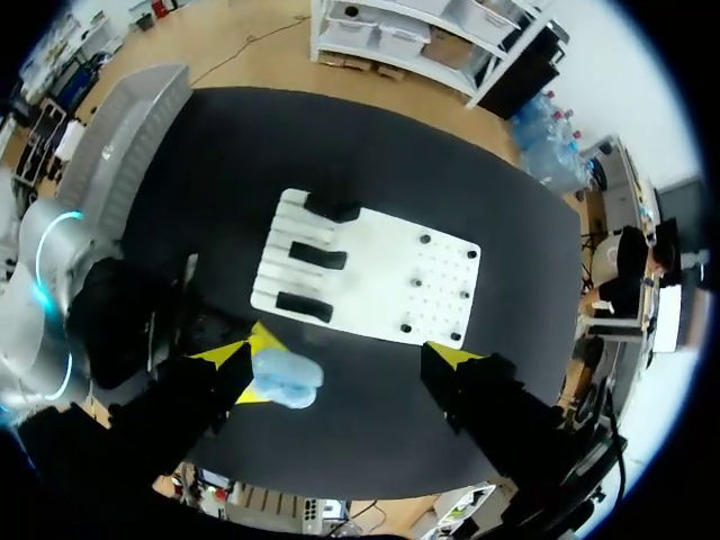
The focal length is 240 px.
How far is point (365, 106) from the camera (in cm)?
33.4
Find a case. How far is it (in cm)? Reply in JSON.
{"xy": [287, 378], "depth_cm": 13.9}
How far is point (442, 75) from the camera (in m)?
1.093
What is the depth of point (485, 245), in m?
0.328
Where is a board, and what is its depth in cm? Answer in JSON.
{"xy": [395, 282], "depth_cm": 30.0}
